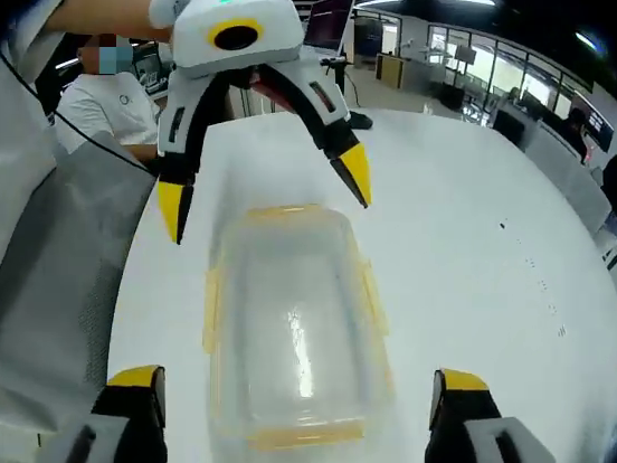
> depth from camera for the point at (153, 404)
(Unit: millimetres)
The depth is 56 mm.
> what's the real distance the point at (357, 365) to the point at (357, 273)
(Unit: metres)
About 0.097 m, straight-line.
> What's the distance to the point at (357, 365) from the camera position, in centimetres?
Somewhere near 17.8 cm.
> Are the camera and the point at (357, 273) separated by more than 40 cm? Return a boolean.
false
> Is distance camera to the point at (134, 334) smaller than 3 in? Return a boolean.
false
